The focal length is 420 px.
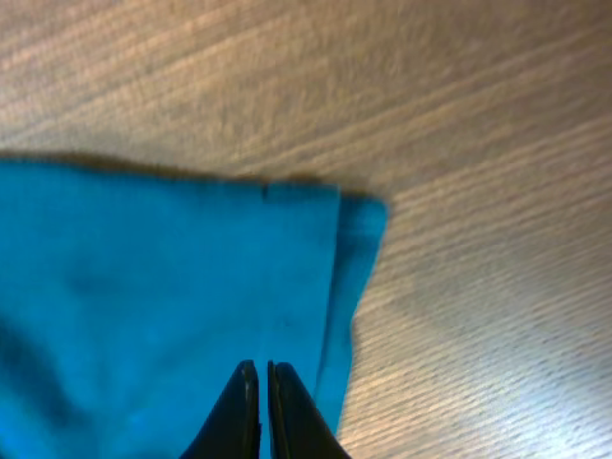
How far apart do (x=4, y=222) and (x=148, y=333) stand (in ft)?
0.222

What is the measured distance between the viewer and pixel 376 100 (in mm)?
148

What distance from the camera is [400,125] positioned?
0.149 metres

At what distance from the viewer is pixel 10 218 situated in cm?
14.3

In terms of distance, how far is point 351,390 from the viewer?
15.3 cm

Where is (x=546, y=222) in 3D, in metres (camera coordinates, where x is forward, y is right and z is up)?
(0.152, 0.084, 0.002)

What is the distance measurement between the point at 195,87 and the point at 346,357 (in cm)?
11.2

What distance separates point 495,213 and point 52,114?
164 millimetres

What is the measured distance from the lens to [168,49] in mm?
145

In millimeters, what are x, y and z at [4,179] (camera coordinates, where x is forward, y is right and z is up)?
(143, -111, 19)

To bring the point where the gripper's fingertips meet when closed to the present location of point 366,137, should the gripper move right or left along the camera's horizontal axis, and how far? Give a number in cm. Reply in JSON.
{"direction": "right", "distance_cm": 2.9}

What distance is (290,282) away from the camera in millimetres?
146

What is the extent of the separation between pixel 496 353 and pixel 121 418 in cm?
14.0

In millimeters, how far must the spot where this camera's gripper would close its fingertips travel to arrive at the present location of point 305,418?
30

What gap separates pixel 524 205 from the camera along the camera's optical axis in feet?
0.496

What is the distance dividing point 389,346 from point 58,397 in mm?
126

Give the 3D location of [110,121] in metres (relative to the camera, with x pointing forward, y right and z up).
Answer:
(0.146, -0.072, 0.040)

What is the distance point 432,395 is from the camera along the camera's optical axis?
0.154m

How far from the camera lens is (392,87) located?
0.148m

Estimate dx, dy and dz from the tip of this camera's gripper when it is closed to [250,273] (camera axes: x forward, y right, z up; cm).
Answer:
(5.1, -1.2, 1.9)

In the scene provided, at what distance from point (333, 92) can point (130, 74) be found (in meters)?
0.074

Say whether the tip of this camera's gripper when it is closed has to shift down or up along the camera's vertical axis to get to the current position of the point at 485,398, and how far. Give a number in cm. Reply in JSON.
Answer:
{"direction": "down", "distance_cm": 2.7}
